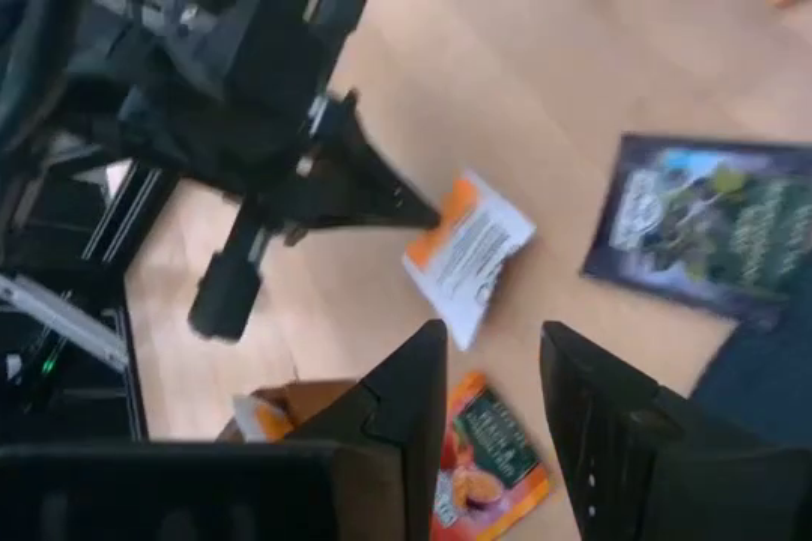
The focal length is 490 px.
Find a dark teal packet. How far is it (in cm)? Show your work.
Location: (716, 224)
Opposite edges: (684, 303), (732, 141)
Size in pixels = sqrt((732 - 684)^2 + (303 - 141)^2) = 169 px
Actual size: about 6.4 cm
Depth = focal length * actual size / size in pixels = 490 * 6.4 / 169 = 18.6 cm
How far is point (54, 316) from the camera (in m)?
0.503
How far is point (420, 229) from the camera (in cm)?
26.6
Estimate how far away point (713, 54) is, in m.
0.191
